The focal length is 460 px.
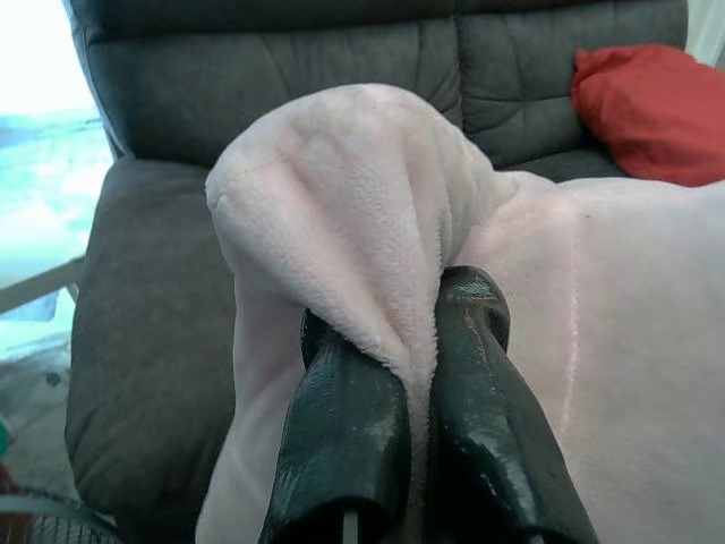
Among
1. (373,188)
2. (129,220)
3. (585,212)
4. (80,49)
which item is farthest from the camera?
(80,49)

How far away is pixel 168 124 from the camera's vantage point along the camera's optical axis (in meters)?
0.784

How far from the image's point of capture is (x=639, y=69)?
3.312ft

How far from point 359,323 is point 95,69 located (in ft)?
3.019

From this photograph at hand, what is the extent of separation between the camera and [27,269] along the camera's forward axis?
88.7 cm

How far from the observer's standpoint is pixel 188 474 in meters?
0.342

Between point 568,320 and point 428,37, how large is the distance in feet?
3.039

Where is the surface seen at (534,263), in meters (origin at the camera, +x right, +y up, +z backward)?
(0.039, 0.001, -0.108)

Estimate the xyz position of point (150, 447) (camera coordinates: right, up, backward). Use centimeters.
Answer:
(-16.0, -13.0, -33.4)

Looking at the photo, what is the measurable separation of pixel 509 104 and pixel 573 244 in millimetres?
985

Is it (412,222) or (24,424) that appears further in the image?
(24,424)

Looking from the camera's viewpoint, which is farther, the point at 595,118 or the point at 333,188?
the point at 595,118

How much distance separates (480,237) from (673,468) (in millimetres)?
61

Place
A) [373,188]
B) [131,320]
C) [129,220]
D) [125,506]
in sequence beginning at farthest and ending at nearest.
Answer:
[129,220], [131,320], [125,506], [373,188]

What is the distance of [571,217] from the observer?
0.116 meters

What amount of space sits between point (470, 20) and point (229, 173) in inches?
40.04

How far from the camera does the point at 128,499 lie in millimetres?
333

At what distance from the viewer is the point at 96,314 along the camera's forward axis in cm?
43.6

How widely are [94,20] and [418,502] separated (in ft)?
3.112

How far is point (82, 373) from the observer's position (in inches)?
15.30

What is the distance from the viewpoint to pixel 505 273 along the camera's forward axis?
0.107 metres

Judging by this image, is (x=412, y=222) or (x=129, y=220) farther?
(x=129, y=220)

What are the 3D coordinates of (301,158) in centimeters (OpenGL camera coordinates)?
(-1.1, 1.8, -7.5)
